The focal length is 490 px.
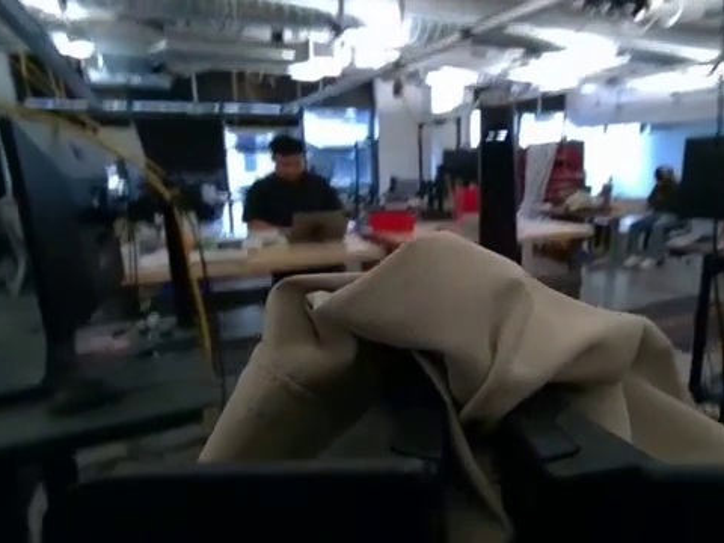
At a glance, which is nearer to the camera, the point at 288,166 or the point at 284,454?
the point at 284,454

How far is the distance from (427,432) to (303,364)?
4.6cm

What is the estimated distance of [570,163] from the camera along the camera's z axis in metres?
3.977

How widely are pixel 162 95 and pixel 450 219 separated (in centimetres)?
382.5

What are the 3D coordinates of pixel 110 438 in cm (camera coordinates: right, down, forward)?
(-43.0, 28.7, 87.9)

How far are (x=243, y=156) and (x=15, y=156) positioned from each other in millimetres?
4542

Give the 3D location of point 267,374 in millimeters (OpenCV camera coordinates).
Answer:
(-20, 22, 108)

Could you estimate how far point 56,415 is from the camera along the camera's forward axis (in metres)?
0.927

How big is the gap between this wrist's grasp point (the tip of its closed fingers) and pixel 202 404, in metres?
0.888

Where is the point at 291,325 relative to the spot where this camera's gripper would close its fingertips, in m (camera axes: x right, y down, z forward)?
(-0.036, -0.007, 0.004)

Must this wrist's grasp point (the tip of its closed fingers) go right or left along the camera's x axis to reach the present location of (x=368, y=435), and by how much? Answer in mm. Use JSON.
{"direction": "left", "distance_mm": 20}

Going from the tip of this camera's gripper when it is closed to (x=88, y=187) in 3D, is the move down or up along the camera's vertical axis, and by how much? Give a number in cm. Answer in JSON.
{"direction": "up", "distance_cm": 18.7}

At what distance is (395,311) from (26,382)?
1.146m

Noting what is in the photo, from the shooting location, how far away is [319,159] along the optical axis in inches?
201.76

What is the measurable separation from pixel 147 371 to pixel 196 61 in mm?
4995

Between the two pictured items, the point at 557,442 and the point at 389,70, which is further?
the point at 389,70

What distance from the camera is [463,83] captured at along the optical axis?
489.6 centimetres

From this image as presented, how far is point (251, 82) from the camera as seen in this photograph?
5.281 meters

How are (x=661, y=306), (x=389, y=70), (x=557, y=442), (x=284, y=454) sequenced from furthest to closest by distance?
1. (x=389, y=70)
2. (x=661, y=306)
3. (x=284, y=454)
4. (x=557, y=442)

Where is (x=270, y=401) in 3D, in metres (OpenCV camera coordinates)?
(-0.019, 0.028, 0.106)

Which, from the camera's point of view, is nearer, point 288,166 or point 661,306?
point 288,166

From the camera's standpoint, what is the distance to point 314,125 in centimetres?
519.4

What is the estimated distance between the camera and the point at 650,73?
4.234m

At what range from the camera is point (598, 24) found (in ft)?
13.178

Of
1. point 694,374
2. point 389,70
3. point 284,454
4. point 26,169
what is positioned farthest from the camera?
point 389,70

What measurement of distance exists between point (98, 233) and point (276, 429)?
110.8cm

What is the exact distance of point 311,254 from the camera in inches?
91.80
